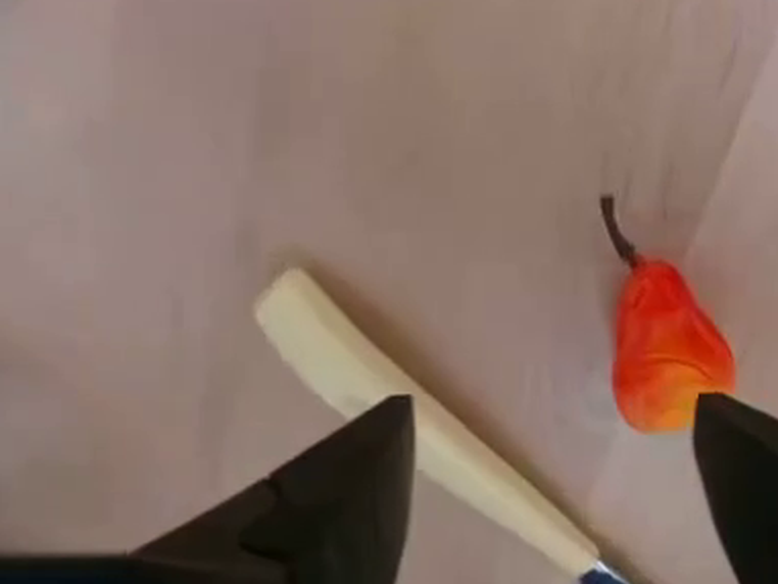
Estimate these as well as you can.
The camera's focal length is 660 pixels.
The small orange-red stemmed toy fruit is on the left or the right of the end effector?
Answer: right
Report the horizontal and vertical correction that brings the gripper in line with the brown stem.
Answer: right: 2.0 cm and up: 1.6 cm
How far does the arm still need to advance before the fingertips are even with the brown stem?
Answer: 5.2 cm
